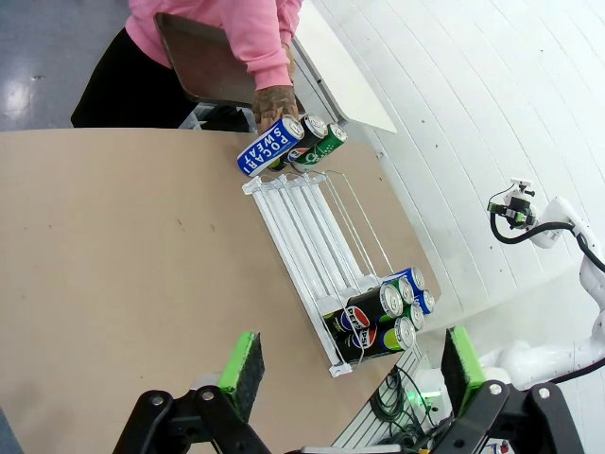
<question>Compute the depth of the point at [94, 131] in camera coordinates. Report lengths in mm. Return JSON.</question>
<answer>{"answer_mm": 418}</answer>
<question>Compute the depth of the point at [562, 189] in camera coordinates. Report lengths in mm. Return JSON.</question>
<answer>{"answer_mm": 1487}</answer>
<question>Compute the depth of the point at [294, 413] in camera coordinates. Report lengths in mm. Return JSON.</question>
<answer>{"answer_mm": 472}</answer>
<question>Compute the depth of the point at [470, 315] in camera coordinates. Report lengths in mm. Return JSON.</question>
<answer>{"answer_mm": 1942}</answer>
